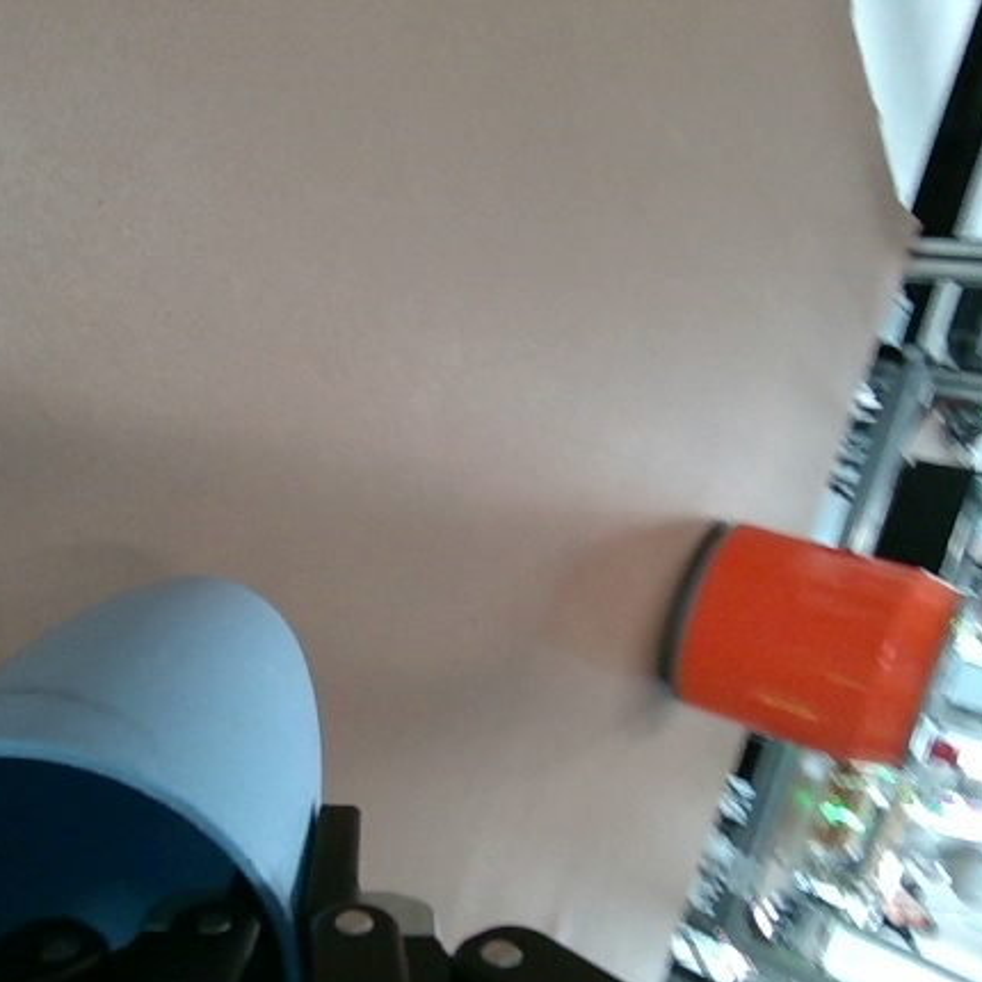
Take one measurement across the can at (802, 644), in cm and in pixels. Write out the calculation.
Physical span: about 16.3 cm
Opposite edges: (773, 736), (834, 549)
Span in the image = sqrt((834 - 773)^2 + (736 - 549)^2) = 197 px
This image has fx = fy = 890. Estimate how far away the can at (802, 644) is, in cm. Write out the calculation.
Depth = focal length * physical span / span in the image = 890 * 16.3 / 197 = 73.6 cm
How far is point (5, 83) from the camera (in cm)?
21.9
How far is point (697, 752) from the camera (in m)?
1.001
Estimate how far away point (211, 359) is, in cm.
29.5
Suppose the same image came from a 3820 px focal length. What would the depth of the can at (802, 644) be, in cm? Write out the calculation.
Depth = focal length * physical span / span in the image = 3820 * 16.3 / 197 = 316.1 cm
